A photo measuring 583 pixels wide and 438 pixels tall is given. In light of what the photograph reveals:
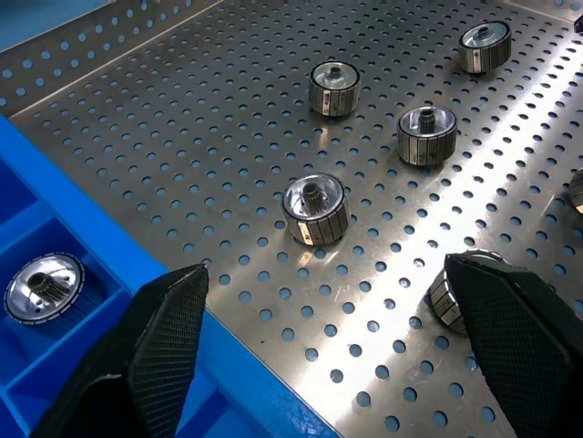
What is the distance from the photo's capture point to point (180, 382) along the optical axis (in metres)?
0.080

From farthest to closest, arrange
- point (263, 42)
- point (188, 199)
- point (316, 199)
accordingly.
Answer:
1. point (263, 42)
2. point (188, 199)
3. point (316, 199)

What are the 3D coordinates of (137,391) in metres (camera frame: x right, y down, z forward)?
(-0.027, 0.029, 0.061)

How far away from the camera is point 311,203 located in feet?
0.664

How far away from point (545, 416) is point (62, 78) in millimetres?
390

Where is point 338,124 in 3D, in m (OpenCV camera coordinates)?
(0.035, -0.075, 0.279)

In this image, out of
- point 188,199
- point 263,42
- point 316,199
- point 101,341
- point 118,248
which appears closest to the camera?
point 101,341

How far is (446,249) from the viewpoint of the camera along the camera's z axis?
0.217 m

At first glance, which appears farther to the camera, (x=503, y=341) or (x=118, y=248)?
(x=118, y=248)

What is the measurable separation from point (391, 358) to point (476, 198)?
0.123 m

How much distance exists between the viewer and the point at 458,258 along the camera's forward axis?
0.326 feet

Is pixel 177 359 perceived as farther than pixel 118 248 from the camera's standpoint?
No

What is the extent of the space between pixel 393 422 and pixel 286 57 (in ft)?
0.968

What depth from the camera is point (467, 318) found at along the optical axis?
91 millimetres

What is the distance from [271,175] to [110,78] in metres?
0.187

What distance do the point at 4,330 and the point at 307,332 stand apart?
0.157 metres

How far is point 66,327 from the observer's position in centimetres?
17.8

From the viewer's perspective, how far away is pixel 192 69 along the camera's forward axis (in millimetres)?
321

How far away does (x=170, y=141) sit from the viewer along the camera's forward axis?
27.8cm

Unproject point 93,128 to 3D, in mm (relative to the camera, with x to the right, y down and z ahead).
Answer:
(-162, -76, 288)

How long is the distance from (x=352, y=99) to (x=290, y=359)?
0.621 ft

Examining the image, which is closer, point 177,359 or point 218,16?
point 177,359

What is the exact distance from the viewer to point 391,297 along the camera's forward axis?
0.660 ft
